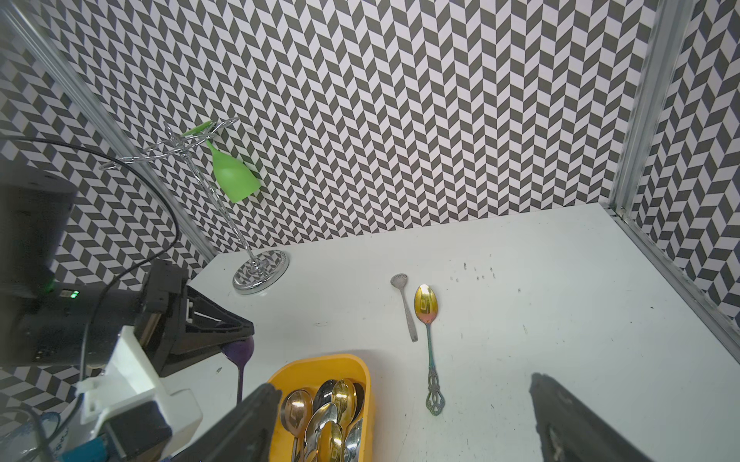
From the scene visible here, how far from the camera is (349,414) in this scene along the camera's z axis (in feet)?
1.124

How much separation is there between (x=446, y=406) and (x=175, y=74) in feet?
2.621

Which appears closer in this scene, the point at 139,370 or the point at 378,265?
the point at 139,370

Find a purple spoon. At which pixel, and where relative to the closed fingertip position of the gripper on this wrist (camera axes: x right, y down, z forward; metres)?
(238, 352), offset (-0.177, 0.070, 0.204)

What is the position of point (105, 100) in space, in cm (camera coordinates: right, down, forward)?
(-68.0, -31.5, 61.8)

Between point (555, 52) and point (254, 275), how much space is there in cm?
78.7

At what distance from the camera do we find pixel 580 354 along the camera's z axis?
363 mm

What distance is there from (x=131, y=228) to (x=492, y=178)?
3.116 ft

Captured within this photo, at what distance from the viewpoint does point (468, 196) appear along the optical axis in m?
0.639

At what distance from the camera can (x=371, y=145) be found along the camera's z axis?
1.964ft

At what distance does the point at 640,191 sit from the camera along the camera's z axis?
0.541 meters

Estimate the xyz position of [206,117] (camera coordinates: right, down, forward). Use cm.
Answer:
(-43.5, -27.5, 60.8)

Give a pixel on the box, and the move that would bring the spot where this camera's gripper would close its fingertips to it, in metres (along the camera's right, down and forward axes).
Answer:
[320, 362], offset (-0.103, 0.113, 0.281)

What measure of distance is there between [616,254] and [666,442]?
11.77 inches

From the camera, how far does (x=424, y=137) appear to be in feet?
1.884

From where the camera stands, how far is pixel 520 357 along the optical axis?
377 mm

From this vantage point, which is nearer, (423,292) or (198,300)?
(198,300)

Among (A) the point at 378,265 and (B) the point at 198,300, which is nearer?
(B) the point at 198,300

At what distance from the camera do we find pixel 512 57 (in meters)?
0.476
